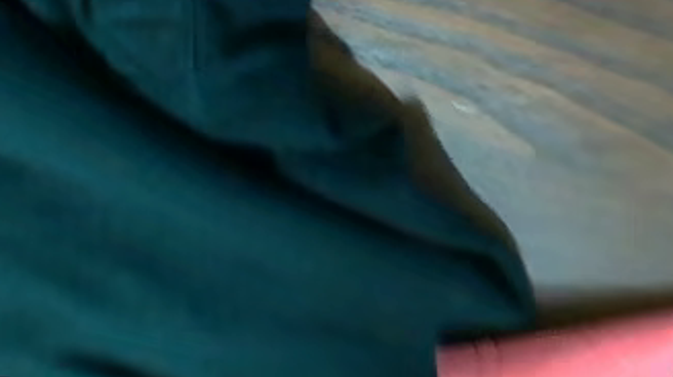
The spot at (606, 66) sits 0.193 m from the camera.
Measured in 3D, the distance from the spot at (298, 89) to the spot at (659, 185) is 0.113 m.
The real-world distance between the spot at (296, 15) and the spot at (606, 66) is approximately 0.091 m.
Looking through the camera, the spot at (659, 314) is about 0.214 m away.
